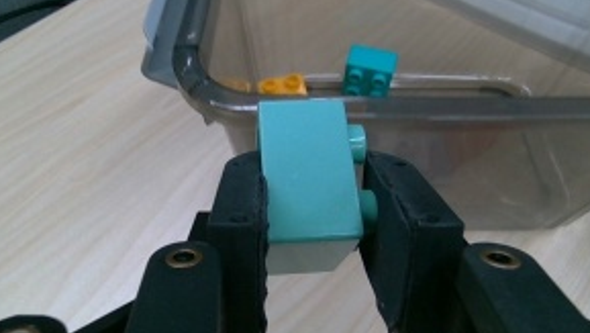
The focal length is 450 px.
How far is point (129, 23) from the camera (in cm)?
39.1
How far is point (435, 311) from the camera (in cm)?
7.9
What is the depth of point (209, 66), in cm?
18.9
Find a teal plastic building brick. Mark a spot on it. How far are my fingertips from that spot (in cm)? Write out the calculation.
Where the fingertips would meet: pixel (315, 196), depth: about 11.4 cm
Teal plastic building brick: pixel (372, 62), depth: about 29.4 cm
Forward = object depth - fingertip depth = 29.4 - 11.4 = 18.0 cm
Right of the fingertips: about 5.3 cm
Down from the fingertips: about -7.7 cm
Straight-line distance = sqrt(forward^2 + right^2 + down^2) = sqrt(18.0^2 + 5.3^2 + (-7.7)^2) = 20.3 cm
